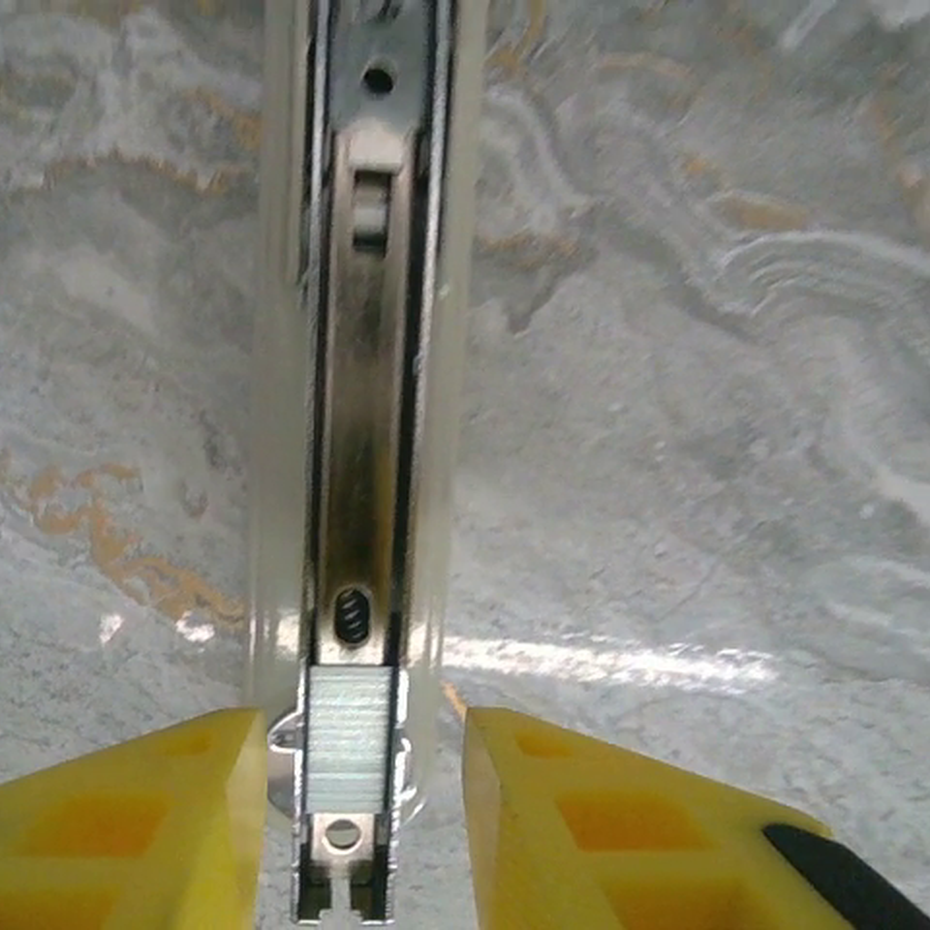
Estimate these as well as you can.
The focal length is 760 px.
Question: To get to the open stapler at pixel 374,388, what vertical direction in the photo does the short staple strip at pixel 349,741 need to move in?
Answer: up

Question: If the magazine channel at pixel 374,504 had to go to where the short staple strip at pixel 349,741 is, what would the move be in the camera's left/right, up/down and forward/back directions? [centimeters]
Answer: left 0.3 centimetres, down 3.4 centimetres, forward 0.7 centimetres

